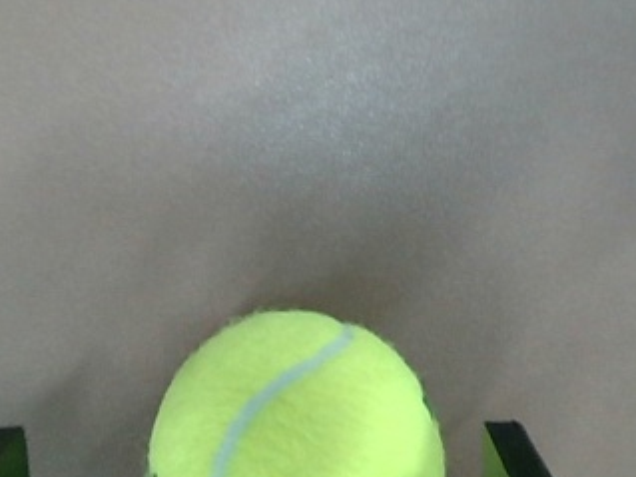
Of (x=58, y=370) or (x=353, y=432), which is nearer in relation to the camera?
(x=353, y=432)

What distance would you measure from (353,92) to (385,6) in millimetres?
26

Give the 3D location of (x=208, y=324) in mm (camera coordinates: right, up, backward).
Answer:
(-30, -23, -217)

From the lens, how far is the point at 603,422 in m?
0.225

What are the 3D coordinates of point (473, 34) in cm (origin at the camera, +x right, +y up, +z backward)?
(4.4, 5.8, -21.6)

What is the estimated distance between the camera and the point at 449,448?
22.4 cm

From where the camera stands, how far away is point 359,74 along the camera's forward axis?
0.215 m

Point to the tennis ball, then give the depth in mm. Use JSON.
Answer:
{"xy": [294, 462], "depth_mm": 167}

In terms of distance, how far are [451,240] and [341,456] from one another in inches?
2.99

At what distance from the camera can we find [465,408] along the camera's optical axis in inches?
8.77

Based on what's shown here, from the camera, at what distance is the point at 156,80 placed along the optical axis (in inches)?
8.37

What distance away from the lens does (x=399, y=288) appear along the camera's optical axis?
21.9cm

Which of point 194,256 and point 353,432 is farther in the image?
point 194,256

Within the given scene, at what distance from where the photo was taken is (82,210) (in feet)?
0.701

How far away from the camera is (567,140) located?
0.219 m

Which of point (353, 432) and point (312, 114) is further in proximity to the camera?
point (312, 114)

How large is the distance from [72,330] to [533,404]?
13.0 centimetres

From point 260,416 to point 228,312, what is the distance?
5.2 centimetres
